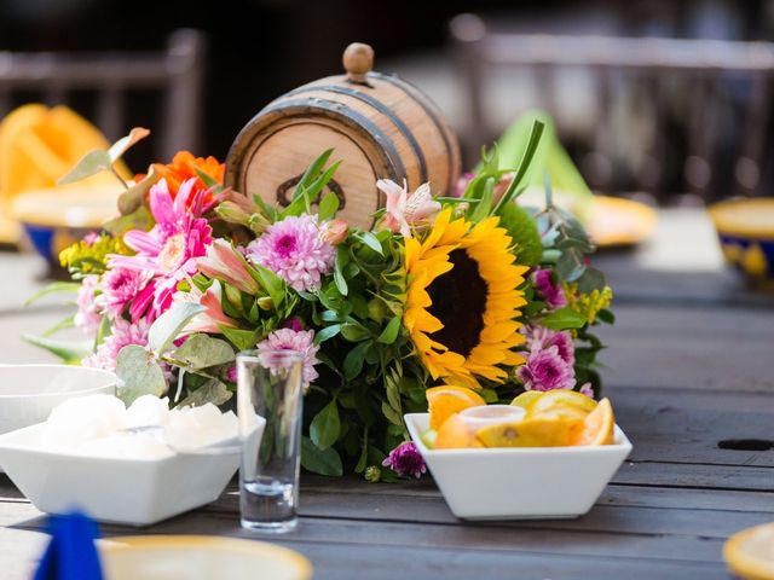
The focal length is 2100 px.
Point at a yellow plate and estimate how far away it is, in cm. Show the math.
Pixel: (618, 221)
Edges: (584, 219), (654, 224)
Apparent span = √((654 − 584)² + (224 − 219)²) = 70 px
Actual span ≈ 8.1 cm
Depth = focal length × actual span ÷ apparent span = 2100 × 8.1 ÷ 70 = 243.0 cm
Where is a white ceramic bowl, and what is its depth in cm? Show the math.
Pixel: (521, 476)
Edges: (429, 469), (608, 479)
Apparent span = √((608 − 429)² + (479 − 469)²) = 179 px
Actual span ≈ 10.0 cm
Depth = focal length × actual span ÷ apparent span = 2100 × 10.0 ÷ 179 = 117.3 cm
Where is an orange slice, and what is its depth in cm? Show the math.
Pixel: (450, 402)
Edges: (428, 410), (477, 393)
Apparent span = √((477 − 428)² + (410 − 393)²) = 52 px
Actual span ≈ 3.0 cm
Depth = focal length × actual span ÷ apparent span = 2100 × 3.0 ÷ 52 = 121.2 cm
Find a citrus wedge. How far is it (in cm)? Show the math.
Pixel: (529, 433)
Edges: (477, 438), (579, 422)
Apparent span = √((579 − 477)² + (438 − 422)²) = 103 px
Actual span ≈ 5.8 cm
Depth = focal length × actual span ÷ apparent span = 2100 × 5.8 ÷ 103 = 118.3 cm
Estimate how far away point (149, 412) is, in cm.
122.4
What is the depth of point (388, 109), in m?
1.400
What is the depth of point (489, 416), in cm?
120.9
